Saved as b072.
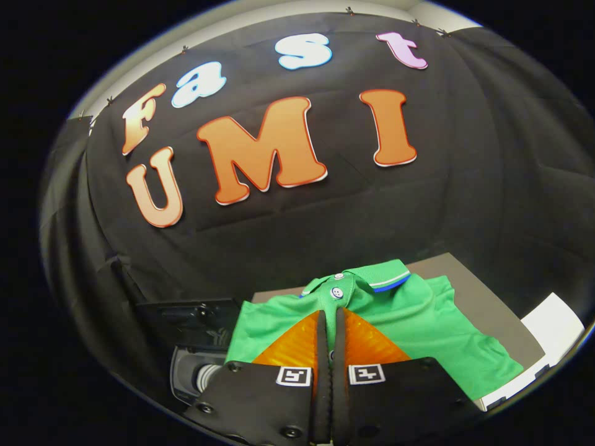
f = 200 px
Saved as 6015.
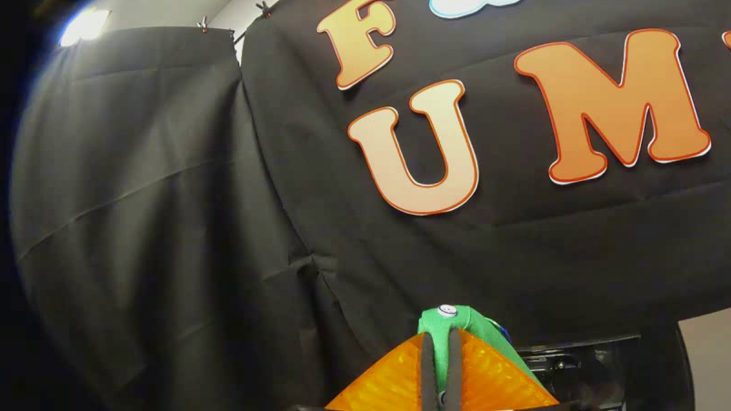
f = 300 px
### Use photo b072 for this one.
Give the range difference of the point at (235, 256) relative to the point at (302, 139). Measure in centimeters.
14.3 cm

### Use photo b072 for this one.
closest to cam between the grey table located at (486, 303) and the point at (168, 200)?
The grey table located at (486, 303)

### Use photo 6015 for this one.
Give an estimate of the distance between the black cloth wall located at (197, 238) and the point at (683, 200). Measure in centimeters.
113.2 cm

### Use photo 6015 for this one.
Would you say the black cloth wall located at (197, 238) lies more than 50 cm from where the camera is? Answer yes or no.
Yes

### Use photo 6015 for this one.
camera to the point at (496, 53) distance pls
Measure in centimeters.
51.7 cm

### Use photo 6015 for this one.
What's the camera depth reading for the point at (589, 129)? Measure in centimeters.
44.3 cm

